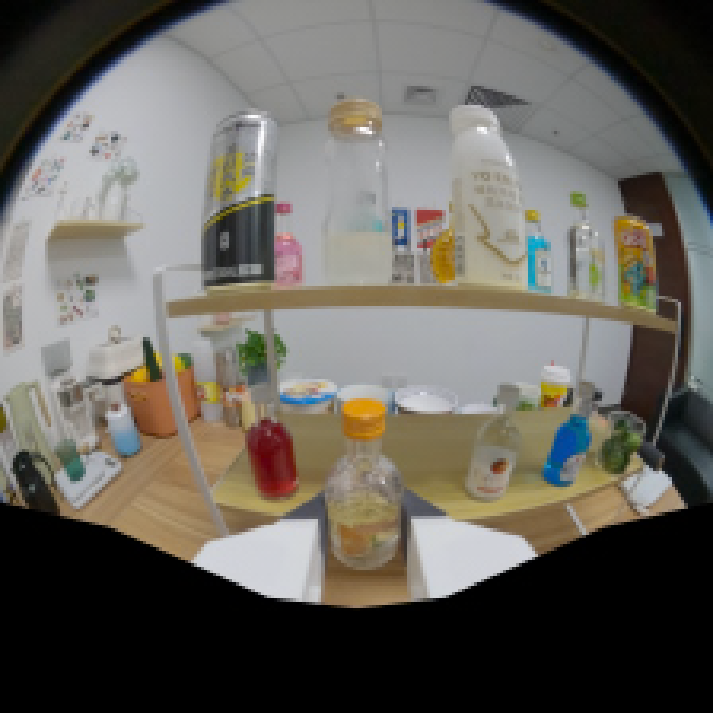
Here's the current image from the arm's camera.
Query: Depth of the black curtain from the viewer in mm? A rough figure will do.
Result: not found
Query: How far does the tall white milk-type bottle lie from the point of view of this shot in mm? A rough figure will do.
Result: 137mm
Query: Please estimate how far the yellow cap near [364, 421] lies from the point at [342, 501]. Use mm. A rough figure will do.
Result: 37mm
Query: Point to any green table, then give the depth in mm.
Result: not found
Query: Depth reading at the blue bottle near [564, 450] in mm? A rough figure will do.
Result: 184mm
